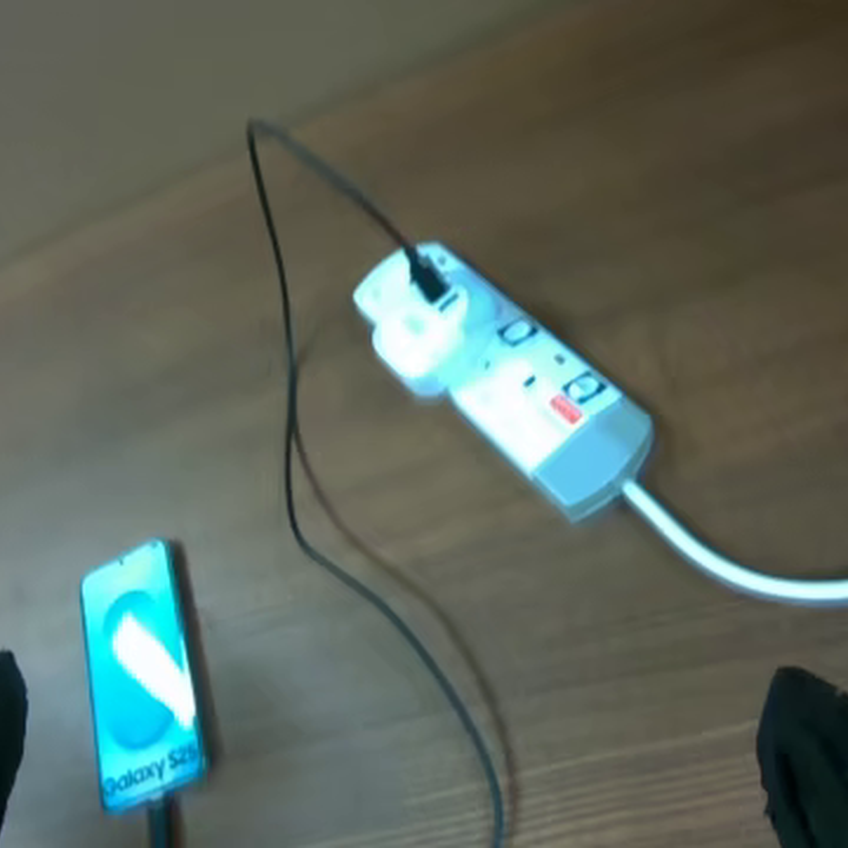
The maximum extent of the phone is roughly 15 centimeters.
